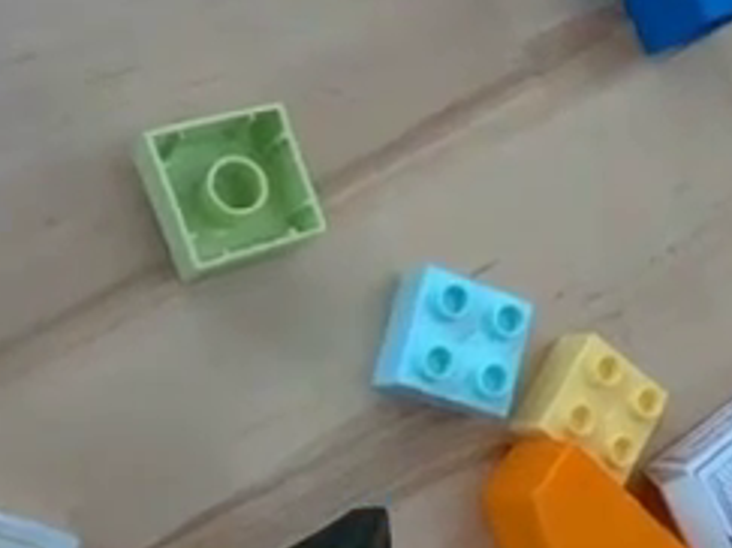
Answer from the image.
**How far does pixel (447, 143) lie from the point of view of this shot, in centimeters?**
27.6 centimeters, roughly.

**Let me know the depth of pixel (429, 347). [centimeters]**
Maybe 24.2 centimeters.

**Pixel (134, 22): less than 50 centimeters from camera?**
Yes

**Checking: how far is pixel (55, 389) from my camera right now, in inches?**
It's roughly 9.3 inches from the lens.

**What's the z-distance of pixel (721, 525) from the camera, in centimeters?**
Roughly 26.6 centimeters from the viewpoint.

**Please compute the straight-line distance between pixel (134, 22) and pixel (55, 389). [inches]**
Best guess: 3.5 inches.

